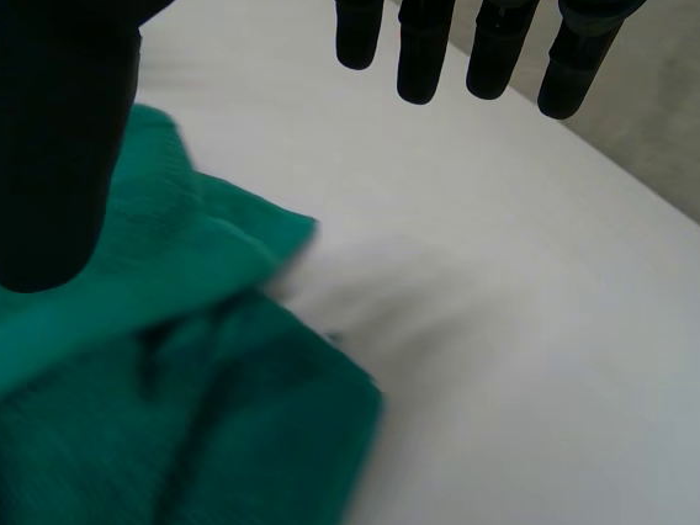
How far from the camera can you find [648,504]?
258mm

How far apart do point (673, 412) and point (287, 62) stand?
1.374ft

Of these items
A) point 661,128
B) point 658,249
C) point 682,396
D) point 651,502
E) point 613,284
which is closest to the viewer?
point 651,502

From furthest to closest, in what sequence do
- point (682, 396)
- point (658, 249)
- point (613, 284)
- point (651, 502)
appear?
point (658, 249)
point (613, 284)
point (682, 396)
point (651, 502)

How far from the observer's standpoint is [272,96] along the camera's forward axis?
0.408m

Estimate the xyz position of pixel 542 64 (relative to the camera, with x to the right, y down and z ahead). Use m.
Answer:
(0.255, -0.262, 0.639)

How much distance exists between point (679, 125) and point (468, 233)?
35.2cm

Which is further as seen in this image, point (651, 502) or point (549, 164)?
point (549, 164)

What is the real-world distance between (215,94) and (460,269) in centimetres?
23.4

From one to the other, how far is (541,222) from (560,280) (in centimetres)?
7.1

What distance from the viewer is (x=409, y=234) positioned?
0.338 meters

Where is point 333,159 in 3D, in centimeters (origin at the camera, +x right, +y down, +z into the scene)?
(-1.3, -7.9, 37.1)

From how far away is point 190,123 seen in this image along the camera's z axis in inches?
13.47

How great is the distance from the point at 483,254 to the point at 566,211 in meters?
0.143

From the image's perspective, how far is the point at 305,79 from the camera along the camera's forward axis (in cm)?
45.0

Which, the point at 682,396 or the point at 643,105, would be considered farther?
the point at 643,105

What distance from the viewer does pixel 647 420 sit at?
0.294m

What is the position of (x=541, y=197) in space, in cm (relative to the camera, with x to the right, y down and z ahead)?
(17.5, -5.9, 44.5)

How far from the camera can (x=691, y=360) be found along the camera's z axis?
1.154ft

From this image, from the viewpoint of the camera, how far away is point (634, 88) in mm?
561

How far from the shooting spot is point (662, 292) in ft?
1.325

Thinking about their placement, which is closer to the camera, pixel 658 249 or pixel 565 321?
pixel 565 321

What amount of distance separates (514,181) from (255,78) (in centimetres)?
25.2
